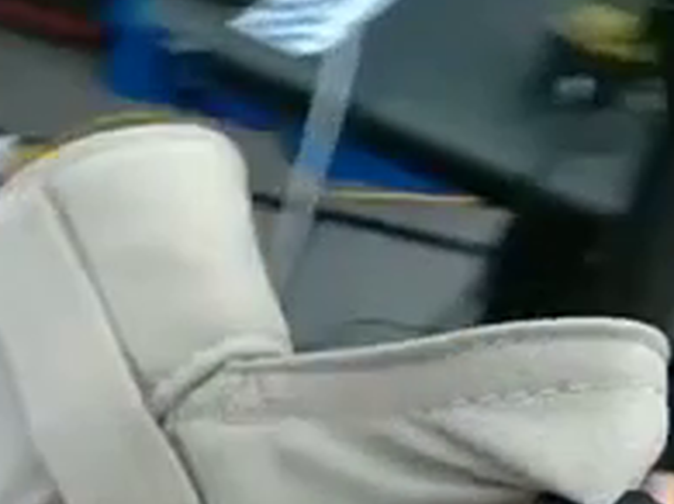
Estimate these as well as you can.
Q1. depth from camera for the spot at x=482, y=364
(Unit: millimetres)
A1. It's about 112 millimetres away.

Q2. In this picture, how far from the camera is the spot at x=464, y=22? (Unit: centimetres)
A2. Estimated at 109.6 centimetres.

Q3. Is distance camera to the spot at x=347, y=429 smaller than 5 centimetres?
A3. No

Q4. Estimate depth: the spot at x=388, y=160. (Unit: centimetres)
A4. Roughly 93.7 centimetres from the viewpoint.

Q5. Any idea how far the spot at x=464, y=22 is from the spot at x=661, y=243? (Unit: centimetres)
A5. Just about 58.4 centimetres.

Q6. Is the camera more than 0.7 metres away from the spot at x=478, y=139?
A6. Yes

